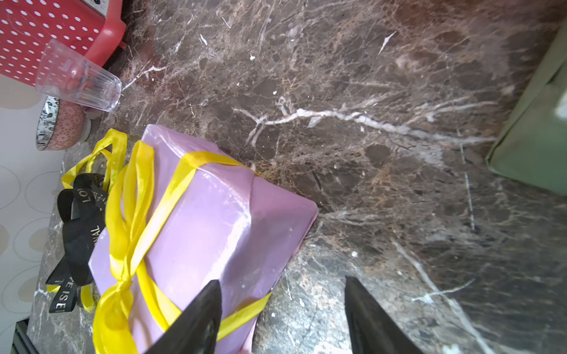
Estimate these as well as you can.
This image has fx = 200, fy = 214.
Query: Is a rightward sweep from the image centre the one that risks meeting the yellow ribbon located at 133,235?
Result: no
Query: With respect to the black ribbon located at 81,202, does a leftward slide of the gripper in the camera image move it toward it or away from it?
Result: toward it
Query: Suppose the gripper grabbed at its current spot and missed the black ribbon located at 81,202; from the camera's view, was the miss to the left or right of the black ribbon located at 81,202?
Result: right
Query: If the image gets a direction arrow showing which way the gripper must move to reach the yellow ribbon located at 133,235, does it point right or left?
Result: left
